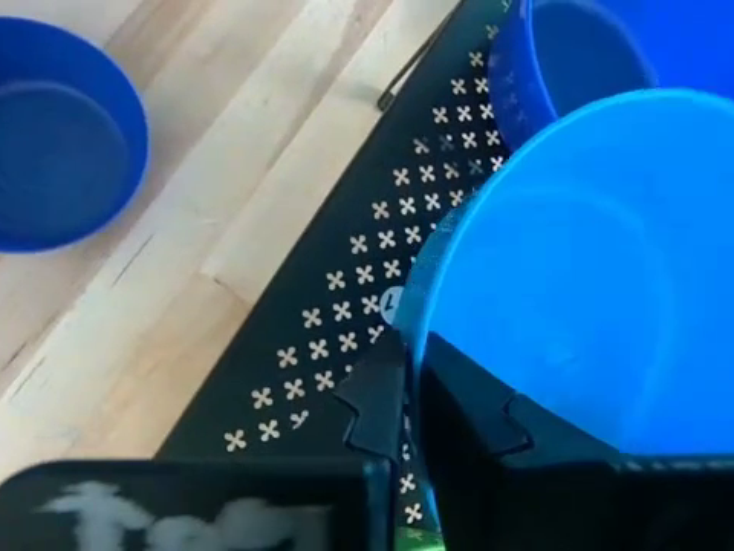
Please tell me the depth of the point at (17,133) as seen from the camera.
=> 28.1 centimeters
How far apart, point to point, are the point at (399,219) and the point at (17,133)?
=> 23.6 centimeters
Is the point at (635,117) in excess of 20 centimeters from the lens? Write 1 for yes and 0 for no.
=> 0
between the point at (673,74) and the point at (435,375) which is further from camera
=> the point at (673,74)
please estimate depth for the point at (196,415)
=> 16.3 centimeters
Give me the depth of the point at (399,219).
=> 19.1 centimeters
please estimate depth for the point at (508,39)
=> 18.1 centimeters
Say how far the point at (673,74) is from the point at (196,415).
=> 24.9 centimeters
